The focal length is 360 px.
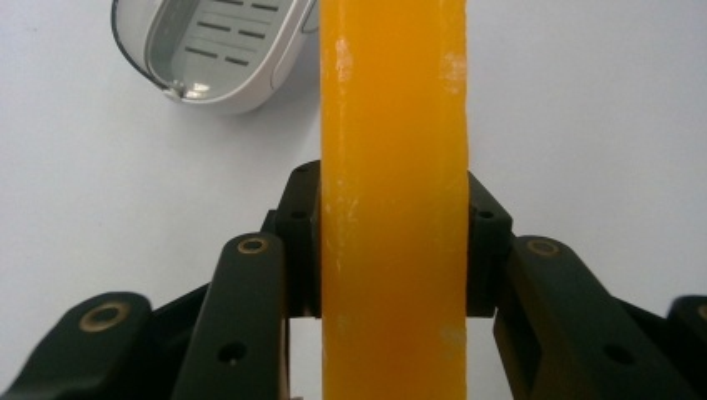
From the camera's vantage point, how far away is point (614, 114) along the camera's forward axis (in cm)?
20.4

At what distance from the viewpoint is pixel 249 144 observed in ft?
0.717

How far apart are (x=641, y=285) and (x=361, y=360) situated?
0.190 metres

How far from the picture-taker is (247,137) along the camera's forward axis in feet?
0.719

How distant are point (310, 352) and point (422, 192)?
0.506ft

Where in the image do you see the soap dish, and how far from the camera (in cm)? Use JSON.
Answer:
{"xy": [212, 50], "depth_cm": 19.8}

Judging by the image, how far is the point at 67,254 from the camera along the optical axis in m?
0.220

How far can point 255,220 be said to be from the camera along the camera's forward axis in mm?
212

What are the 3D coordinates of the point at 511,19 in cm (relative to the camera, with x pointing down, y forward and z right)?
(-10.9, 21.6, 9.6)

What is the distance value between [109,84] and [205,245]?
0.417 feet

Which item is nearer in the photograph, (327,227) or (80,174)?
(327,227)

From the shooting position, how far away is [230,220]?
21.3cm

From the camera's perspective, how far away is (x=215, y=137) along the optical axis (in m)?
0.221

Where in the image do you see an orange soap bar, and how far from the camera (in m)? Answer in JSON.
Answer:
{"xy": [394, 192], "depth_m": 0.077}

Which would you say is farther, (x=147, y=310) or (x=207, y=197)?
(x=207, y=197)

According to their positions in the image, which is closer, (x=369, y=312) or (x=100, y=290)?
(x=369, y=312)

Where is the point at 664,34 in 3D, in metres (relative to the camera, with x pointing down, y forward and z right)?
(-0.096, 0.208, 0.181)

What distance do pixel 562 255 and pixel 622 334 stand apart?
0.070 feet

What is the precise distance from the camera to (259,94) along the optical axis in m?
0.187
